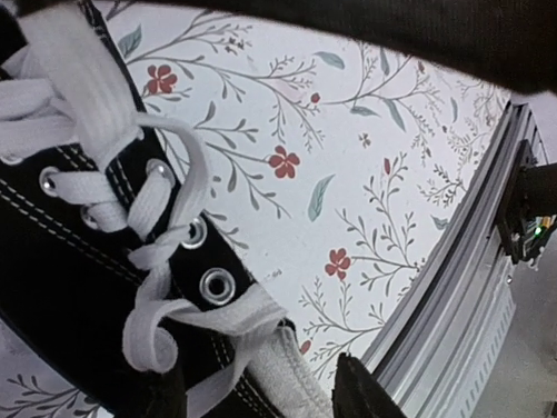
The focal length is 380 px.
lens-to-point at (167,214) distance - 9.4 cm
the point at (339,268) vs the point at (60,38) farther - the point at (339,268)
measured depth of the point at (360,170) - 22.6 cm
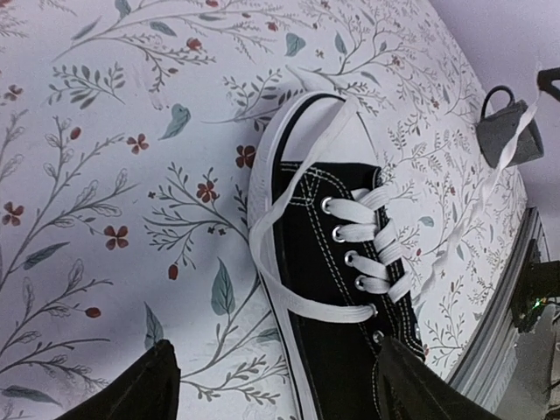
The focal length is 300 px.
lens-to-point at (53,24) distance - 13.9 cm
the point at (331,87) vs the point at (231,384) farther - the point at (331,87)
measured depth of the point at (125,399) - 5.7 cm
